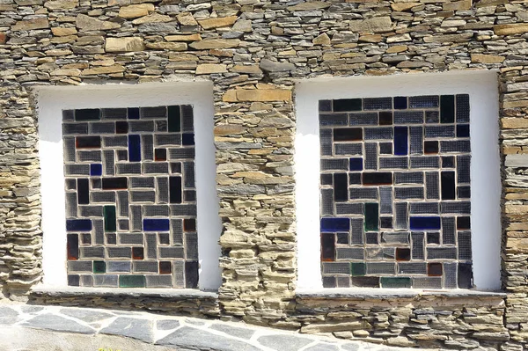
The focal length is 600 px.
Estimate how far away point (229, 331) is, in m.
5.19
